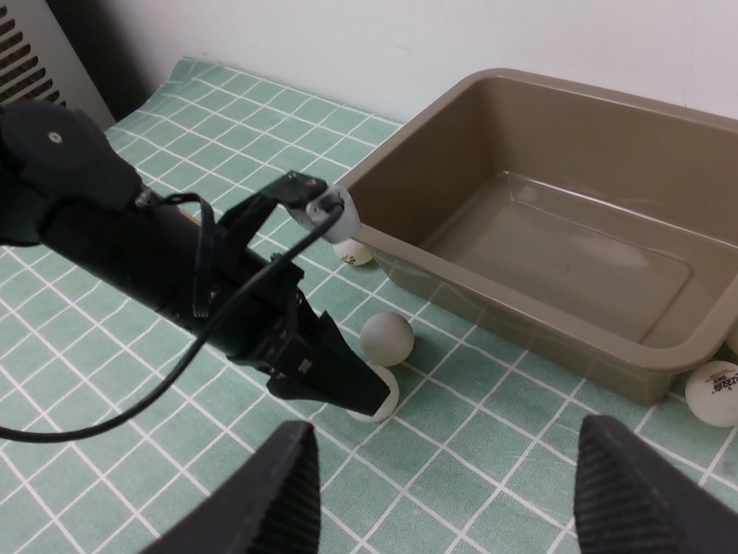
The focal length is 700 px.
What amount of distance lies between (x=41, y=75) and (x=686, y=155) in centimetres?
86.1

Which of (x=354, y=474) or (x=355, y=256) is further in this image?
(x=355, y=256)

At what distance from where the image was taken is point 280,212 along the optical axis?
700 mm

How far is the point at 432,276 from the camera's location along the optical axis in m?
0.46

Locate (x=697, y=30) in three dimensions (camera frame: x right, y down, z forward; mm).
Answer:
(225, -169, 468)

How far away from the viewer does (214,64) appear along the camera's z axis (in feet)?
3.25

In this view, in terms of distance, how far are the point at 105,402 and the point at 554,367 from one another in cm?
35.2

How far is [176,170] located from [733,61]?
577 mm

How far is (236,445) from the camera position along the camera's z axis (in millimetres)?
508

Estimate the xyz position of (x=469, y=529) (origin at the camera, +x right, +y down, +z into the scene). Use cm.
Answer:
(6.1, 15.3, 41.8)

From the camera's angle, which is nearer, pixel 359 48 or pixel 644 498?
pixel 644 498

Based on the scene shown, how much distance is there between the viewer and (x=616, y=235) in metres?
0.56

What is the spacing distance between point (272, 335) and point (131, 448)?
0.641ft

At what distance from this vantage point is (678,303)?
1.630 ft

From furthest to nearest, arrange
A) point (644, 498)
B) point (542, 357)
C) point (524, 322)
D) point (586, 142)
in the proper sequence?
1. point (586, 142)
2. point (542, 357)
3. point (524, 322)
4. point (644, 498)

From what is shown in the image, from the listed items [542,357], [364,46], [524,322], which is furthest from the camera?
[364,46]

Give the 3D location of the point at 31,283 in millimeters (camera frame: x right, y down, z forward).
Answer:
(-327, 7, 709)

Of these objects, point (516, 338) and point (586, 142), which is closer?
point (516, 338)

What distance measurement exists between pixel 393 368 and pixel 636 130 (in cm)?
26.3

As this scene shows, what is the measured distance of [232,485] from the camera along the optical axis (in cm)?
9.3

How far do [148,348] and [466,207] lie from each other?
0.30 m

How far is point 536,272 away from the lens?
55.4 cm

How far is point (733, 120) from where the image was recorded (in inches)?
19.19
